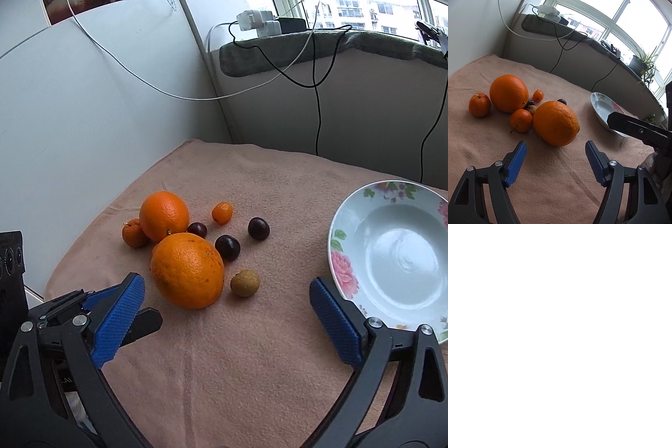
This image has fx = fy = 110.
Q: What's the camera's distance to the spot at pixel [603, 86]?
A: Around 54.4 centimetres.
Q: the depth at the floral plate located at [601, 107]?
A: Around 33.7 centimetres.
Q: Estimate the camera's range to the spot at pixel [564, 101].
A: Around 24.2 centimetres.
